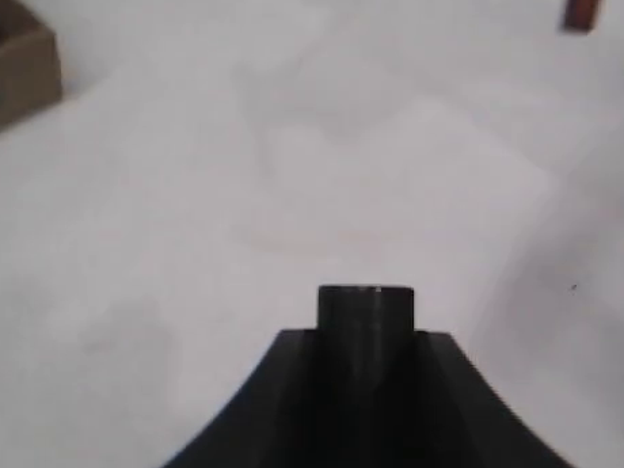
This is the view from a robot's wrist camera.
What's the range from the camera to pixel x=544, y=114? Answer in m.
0.424 metres.
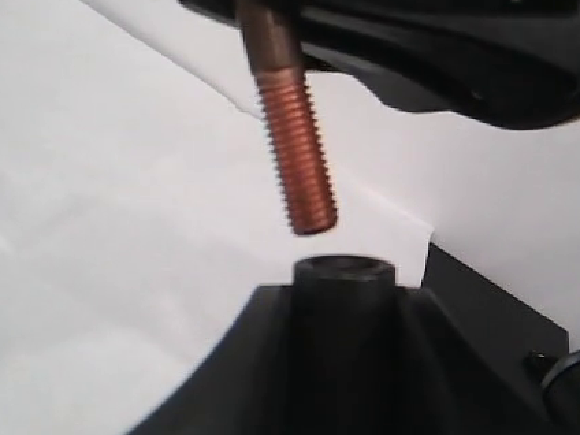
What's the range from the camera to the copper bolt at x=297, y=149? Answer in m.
0.107 metres.
